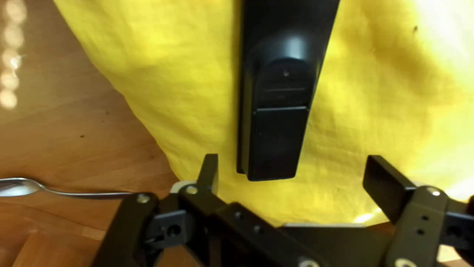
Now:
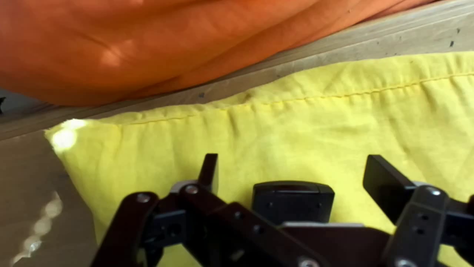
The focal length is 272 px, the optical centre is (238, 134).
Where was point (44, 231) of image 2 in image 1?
[19, 44]
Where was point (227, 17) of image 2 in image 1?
out of view
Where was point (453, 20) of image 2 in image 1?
out of view
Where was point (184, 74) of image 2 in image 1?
out of view
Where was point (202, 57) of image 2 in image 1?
out of view
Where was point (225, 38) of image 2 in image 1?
out of view
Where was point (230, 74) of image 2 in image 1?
out of view
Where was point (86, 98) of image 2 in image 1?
out of view
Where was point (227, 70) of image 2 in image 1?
out of view
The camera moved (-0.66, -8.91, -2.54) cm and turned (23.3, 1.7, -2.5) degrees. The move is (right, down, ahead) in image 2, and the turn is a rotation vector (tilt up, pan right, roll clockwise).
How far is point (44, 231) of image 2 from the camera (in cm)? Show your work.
Match in image 1: (19, 44)
Lens distortion: small
Corrected for the turn = (19, 44) rotated by (-23.3, -1.7, 2.5) degrees = (20, 148)
Disparity in y = 148 - 231 = -83 px
Pixels from centre = 148 - 134 = 14 px
Depth = (focal length · move down - pixels from centre · move ahead) / disparity = (272 · (-8.91) - 14 · (-2.54)) / (-83) = (-2423.52 - (-35.56)) / (-83) = -2387.96 / (-83) = 28.8 cm
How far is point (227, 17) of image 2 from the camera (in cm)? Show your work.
Match in image 1: out of view, so can't triangulate
Depth by eye ≈ 16.6 cm
